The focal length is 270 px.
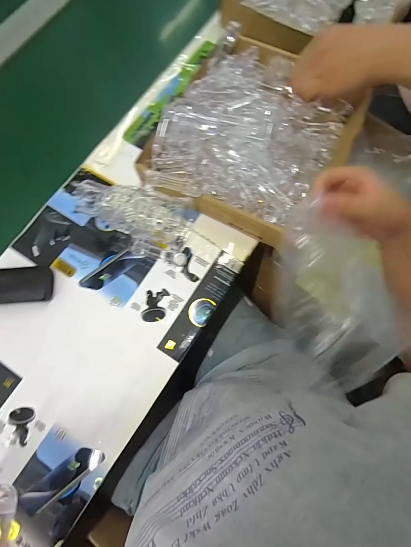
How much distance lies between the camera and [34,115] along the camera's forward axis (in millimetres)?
615

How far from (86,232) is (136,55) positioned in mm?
568

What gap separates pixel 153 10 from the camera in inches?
26.72

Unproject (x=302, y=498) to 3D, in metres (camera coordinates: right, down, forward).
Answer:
(0.069, 0.159, 0.191)

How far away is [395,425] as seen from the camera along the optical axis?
0.650ft

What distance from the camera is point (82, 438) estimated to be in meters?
0.366

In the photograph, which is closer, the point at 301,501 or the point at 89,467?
the point at 301,501

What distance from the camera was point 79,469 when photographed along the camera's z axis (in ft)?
1.165

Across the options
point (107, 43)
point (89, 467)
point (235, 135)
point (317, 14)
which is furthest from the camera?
point (107, 43)

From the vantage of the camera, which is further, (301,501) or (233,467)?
(233,467)

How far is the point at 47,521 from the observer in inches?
13.55

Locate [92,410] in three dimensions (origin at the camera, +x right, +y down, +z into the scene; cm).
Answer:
(-15.7, 19.1, 37.6)

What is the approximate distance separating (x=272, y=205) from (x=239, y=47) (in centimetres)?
32.2

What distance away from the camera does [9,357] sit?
39.1 centimetres

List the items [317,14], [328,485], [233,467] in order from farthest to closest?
[317,14] > [233,467] > [328,485]

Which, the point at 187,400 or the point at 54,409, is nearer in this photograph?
the point at 54,409

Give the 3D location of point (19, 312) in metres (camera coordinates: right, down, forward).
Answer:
(-0.279, 0.059, 0.407)

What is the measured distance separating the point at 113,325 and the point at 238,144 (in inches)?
13.16

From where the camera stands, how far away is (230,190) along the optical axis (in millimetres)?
409

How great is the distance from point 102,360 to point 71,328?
0.069 meters

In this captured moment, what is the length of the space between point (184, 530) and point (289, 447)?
0.368 feet

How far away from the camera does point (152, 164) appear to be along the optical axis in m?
0.431

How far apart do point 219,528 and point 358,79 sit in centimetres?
49.7
